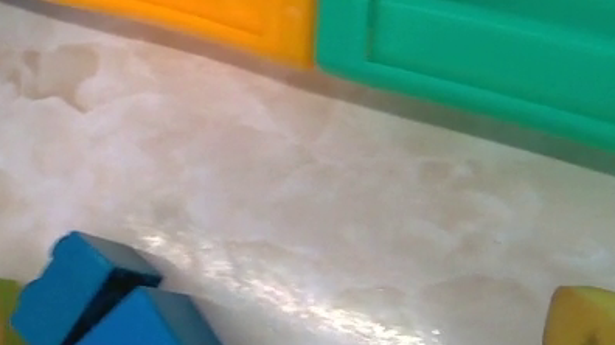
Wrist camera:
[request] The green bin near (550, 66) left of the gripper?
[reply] nope
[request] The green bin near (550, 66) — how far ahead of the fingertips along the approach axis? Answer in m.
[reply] around 0.064 meters
